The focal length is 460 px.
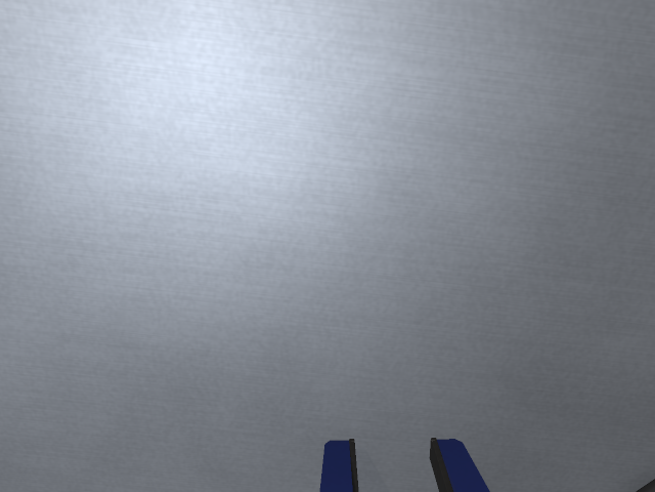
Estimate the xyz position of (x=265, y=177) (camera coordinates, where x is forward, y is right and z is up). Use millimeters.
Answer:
(66, -9, 10)

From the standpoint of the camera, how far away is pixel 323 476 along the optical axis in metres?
0.07

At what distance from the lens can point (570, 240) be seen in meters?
0.07

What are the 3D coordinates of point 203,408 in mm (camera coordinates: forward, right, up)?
(78, -21, -27)

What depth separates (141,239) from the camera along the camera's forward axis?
6.9 cm

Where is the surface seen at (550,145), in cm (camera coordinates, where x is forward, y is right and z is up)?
(6.4, 3.1, 1.4)

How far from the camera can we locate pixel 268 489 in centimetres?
8.3

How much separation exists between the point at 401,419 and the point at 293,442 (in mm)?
19

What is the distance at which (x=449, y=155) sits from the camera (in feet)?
0.21

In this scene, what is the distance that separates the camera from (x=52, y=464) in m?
0.08

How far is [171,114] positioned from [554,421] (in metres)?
0.08

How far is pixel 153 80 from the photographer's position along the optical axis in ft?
0.20

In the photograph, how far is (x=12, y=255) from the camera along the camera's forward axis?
0.07 meters

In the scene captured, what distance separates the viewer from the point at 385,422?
7.9cm
